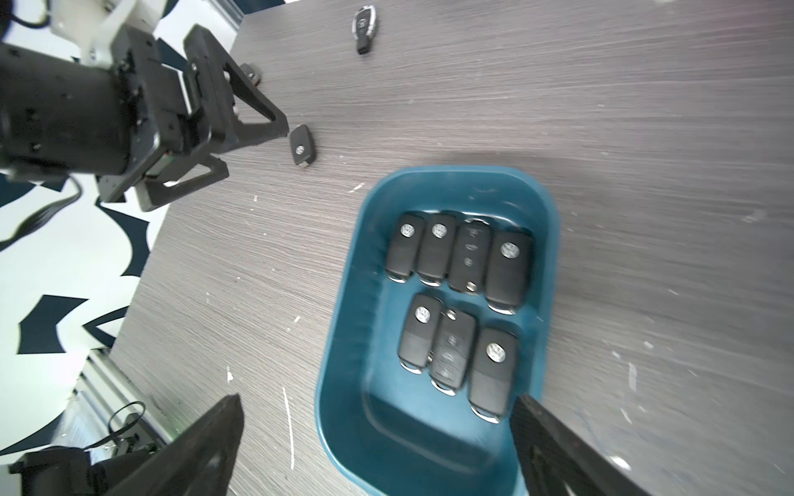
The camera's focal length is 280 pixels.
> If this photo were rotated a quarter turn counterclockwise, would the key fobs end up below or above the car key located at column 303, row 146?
above
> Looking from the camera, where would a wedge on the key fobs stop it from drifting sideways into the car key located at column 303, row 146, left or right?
left
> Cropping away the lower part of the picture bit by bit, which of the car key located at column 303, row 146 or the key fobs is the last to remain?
the car key
